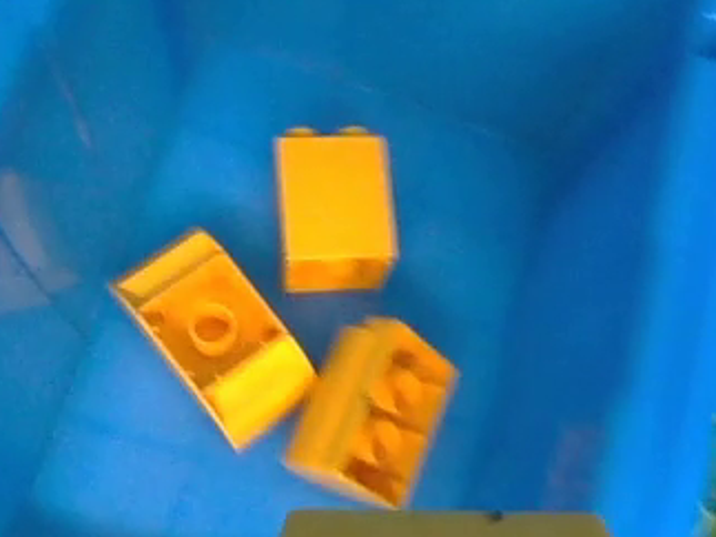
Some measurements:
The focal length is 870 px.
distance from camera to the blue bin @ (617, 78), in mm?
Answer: Roughly 242 mm from the viewpoint.
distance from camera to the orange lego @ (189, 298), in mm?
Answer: Roughly 250 mm from the viewpoint.
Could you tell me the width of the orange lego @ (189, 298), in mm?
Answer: 32 mm or so.
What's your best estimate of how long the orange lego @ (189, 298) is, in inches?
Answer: Maybe 2.3 in.
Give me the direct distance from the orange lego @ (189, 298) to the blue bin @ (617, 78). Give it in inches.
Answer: roughly 5.4 in
